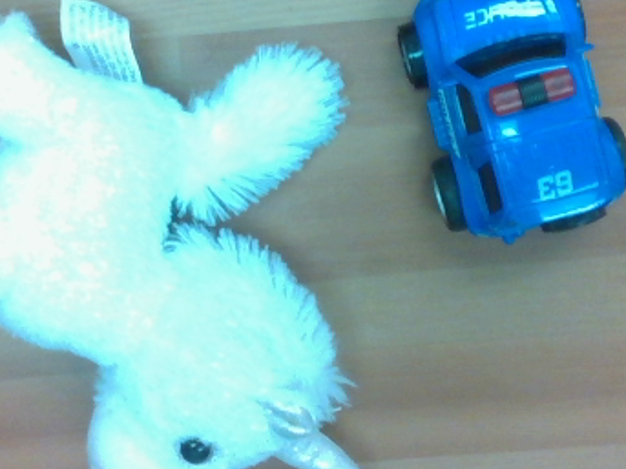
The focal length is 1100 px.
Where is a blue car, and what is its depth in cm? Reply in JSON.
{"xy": [493, 39], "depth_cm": 39.3}
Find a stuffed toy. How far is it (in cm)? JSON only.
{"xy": [81, 239], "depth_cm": 36.4}
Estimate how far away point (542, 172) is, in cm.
37.6
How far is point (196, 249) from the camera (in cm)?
39.3
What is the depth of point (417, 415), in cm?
43.1
